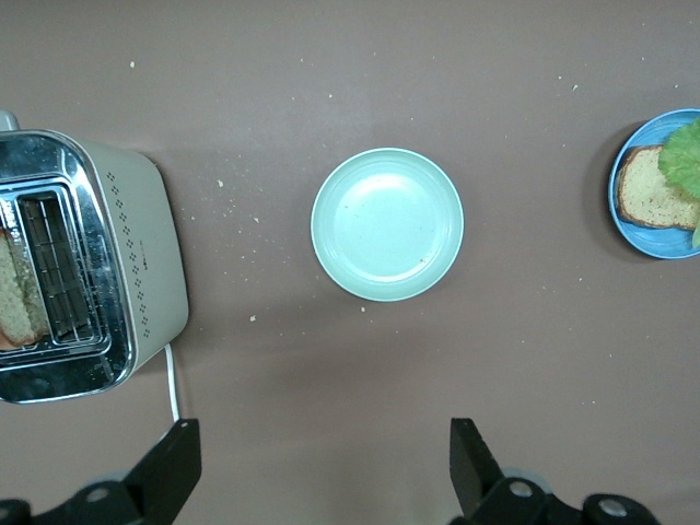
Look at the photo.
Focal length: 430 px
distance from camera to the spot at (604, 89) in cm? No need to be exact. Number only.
56
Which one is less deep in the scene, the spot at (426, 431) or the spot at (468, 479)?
spot at (468, 479)
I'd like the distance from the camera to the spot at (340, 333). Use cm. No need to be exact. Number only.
59
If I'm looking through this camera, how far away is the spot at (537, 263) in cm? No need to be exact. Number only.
59
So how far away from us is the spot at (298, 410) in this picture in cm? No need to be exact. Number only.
61
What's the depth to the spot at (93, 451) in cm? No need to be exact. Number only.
60
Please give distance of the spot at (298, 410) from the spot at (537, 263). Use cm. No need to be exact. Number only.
40
